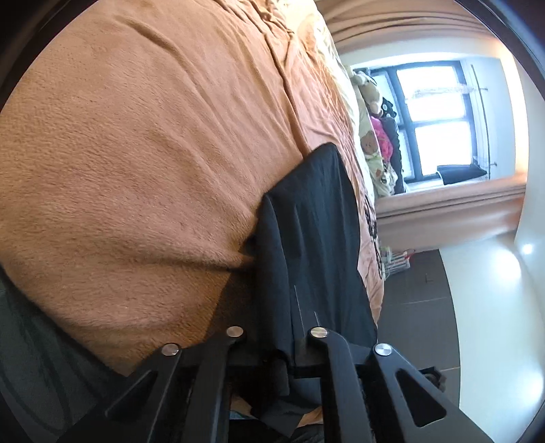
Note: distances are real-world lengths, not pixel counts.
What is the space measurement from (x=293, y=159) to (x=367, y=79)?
61.94 inches

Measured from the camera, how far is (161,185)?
0.08 m

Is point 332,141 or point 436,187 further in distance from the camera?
point 436,187

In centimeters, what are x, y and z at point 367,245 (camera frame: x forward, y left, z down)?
(66.5, -32.1, 2.6)

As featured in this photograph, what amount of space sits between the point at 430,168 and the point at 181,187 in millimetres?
3039

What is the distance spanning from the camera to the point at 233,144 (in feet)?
0.43

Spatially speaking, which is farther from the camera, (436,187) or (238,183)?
(436,187)

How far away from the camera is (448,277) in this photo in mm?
1505

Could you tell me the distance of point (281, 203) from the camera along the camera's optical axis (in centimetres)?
16.3

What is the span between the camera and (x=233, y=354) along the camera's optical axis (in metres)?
0.07

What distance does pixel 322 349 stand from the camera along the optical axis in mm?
73

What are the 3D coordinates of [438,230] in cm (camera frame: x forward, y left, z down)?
(157.9, -161.3, -6.8)

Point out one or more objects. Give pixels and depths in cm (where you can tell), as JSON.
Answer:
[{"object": "pants", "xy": [307, 232], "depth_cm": 17.7}, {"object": "window", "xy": [439, 116]}]

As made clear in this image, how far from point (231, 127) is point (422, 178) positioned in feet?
9.72

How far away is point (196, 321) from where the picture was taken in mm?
87

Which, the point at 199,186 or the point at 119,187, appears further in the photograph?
the point at 199,186

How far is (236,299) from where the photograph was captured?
0.11 m

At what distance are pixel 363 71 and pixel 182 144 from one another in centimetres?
225.6
